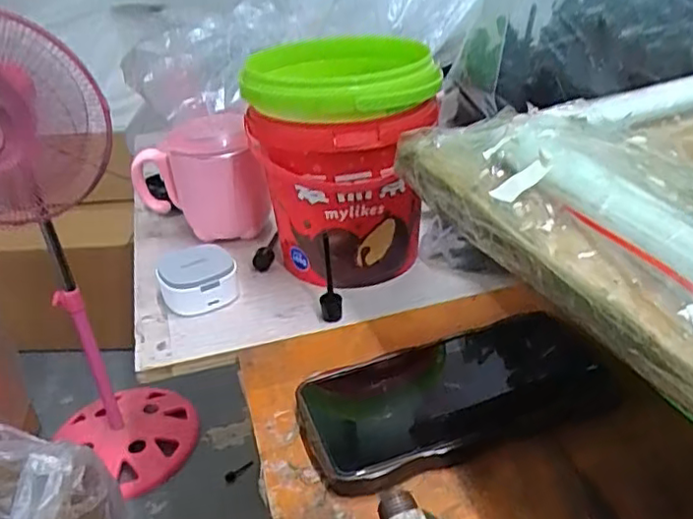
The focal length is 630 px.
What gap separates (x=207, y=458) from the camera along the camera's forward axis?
4.158 ft

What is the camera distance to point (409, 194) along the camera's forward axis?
0.45 metres

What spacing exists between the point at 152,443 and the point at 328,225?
98.8 cm

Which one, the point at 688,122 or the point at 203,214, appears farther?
the point at 203,214

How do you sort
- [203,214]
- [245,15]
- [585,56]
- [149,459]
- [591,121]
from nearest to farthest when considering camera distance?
1. [591,121]
2. [585,56]
3. [203,214]
4. [245,15]
5. [149,459]

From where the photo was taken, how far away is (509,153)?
281 millimetres

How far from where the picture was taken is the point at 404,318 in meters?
0.42

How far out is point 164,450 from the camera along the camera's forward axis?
1.26 metres

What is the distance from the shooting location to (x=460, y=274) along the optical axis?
0.47m

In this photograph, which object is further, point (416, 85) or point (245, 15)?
point (245, 15)

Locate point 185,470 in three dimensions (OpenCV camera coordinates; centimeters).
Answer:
(-31.8, 41.7, 125.0)

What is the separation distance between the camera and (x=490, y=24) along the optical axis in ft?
1.47

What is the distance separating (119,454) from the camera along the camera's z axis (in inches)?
48.70

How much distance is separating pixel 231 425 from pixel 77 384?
0.43 meters

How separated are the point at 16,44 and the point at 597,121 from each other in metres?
0.82

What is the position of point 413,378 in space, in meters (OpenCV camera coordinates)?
(0.055, 0.097, 0.515)

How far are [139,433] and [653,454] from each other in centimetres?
113.4

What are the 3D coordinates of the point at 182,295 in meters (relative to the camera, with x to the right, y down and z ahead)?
(-0.114, 0.025, 0.441)

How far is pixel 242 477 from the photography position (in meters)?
1.23

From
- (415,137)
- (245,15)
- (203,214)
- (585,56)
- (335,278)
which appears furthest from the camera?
(245,15)

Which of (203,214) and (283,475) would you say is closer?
(283,475)

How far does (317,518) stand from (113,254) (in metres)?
1.24

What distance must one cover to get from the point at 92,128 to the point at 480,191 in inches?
36.20
